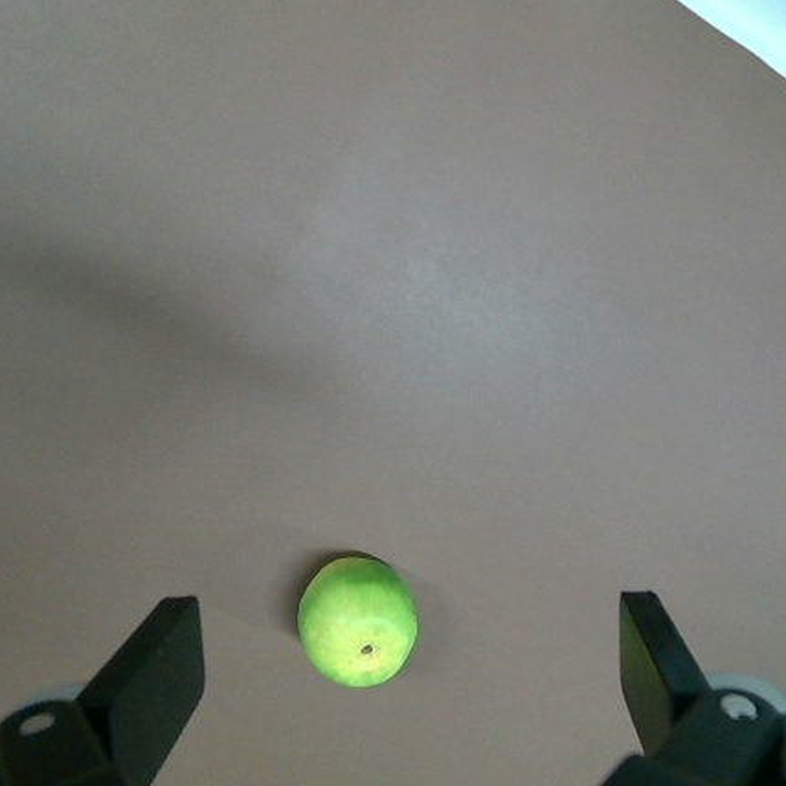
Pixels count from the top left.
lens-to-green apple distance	444 mm
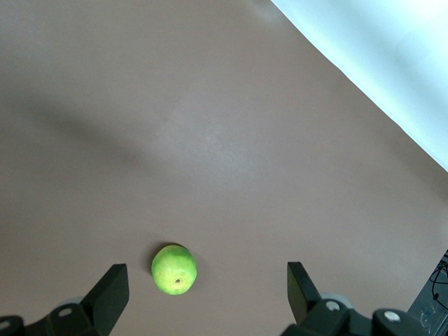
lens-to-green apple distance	443 mm
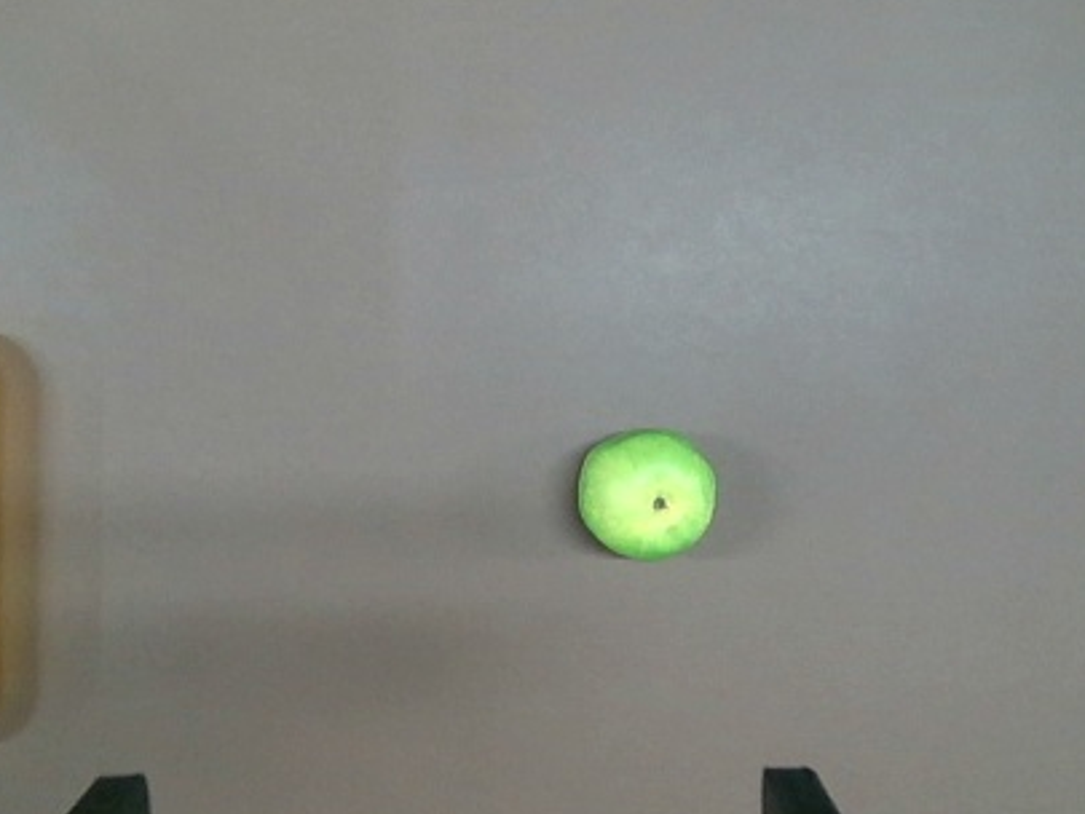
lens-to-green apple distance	572 mm
